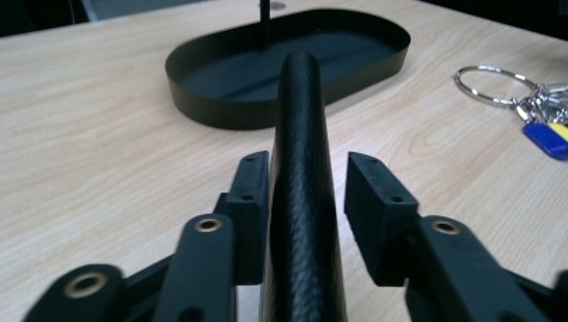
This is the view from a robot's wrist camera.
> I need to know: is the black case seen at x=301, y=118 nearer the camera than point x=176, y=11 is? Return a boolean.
True
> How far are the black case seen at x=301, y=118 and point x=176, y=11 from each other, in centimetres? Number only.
46.1
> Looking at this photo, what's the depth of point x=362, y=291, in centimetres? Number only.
16.8
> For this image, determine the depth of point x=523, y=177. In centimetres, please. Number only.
23.8
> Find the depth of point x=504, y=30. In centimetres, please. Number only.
47.8
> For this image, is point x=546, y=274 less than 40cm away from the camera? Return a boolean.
True
